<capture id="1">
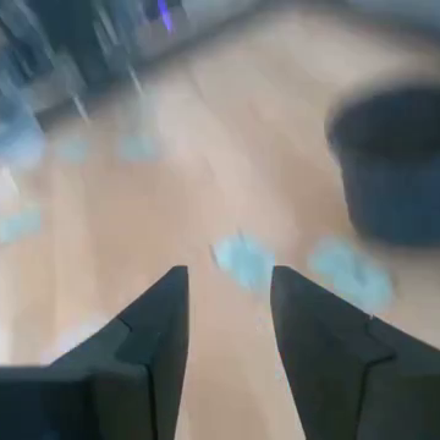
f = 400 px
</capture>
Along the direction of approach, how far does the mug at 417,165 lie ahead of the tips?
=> Roughly 13.6 cm.
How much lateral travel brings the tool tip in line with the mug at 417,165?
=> Close to 12.0 cm right.
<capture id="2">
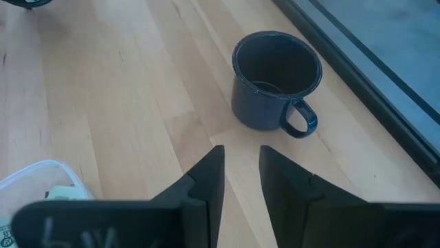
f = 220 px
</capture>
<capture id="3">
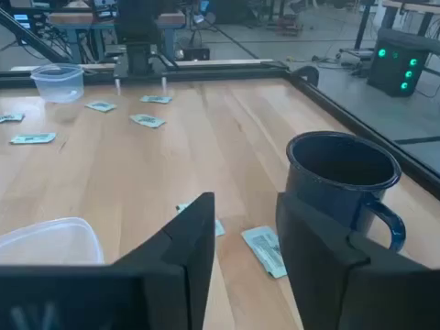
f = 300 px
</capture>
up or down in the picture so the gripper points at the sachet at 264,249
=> Down, toward the sachet at 264,249.
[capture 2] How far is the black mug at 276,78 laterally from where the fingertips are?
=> 6.9 cm right or so.
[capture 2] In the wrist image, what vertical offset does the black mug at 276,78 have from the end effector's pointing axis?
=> I'd say 0.4 cm up.
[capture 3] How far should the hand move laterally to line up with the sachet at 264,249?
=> It's 3.6 cm right.
